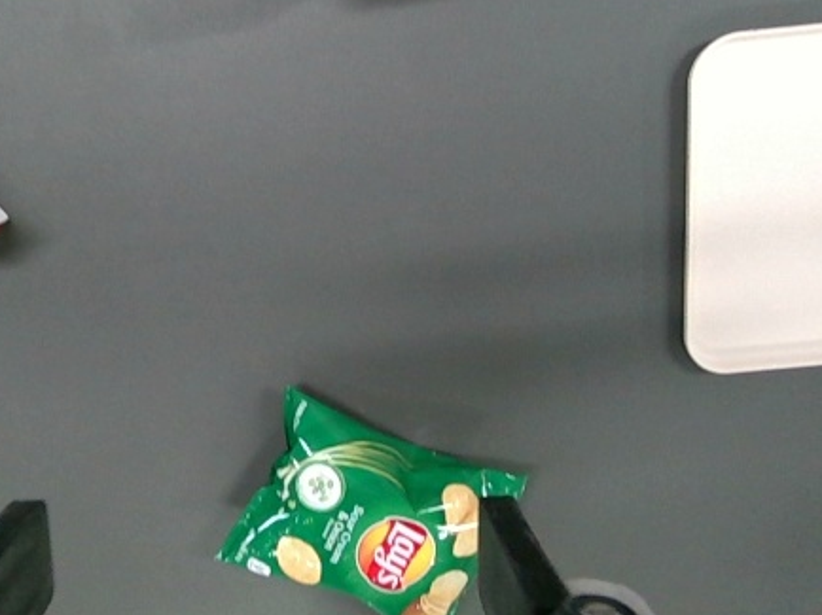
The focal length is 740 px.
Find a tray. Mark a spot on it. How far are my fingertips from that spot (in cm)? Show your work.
Where the fingertips would meet: pixel (257, 500), depth ~ 16.3 cm
Tray: pixel (809, 190), depth ~ 54.7 cm
Ahead = object depth - fingertip depth = 54.7 - 16.3 = 38.4 cm
Right of the fingertips ~ 38.5 cm
Down from the fingertips ~ -10.9 cm
Total distance = sqrt(ahead**2 + right**2 + down**2) = sqrt(38.4**2 + 38.5**2 + (-10.9)**2) = 55.5 cm
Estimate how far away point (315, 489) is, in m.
0.56
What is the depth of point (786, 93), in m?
0.53
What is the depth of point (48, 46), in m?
0.55
